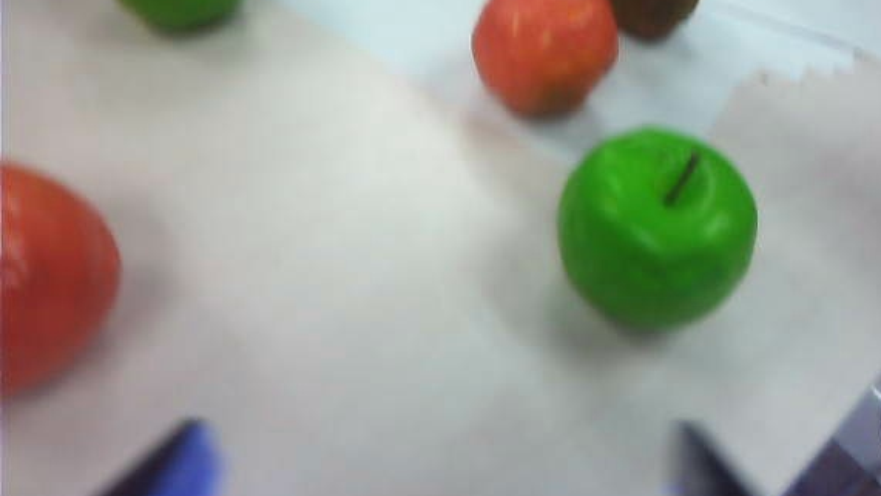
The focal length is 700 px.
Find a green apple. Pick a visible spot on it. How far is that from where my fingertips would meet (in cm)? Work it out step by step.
Where the fingertips would meet: pixel (438, 431), depth ≈ 9.5 cm
Green apple: pixel (656, 210), depth ≈ 26.9 cm
Ahead = object depth - fingertip depth = 26.9 - 9.5 = 17.4 cm
Right of the fingertips ≈ 6.7 cm
Down from the fingertips ≈ -1.5 cm
Straight-line distance = sqrt(ahead^2 + right^2 + down^2) = sqrt(17.4^2 + 6.7^2 + (-1.5)^2) = 18.7 cm
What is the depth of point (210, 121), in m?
0.349
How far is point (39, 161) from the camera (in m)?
0.318
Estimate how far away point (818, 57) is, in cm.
46.5
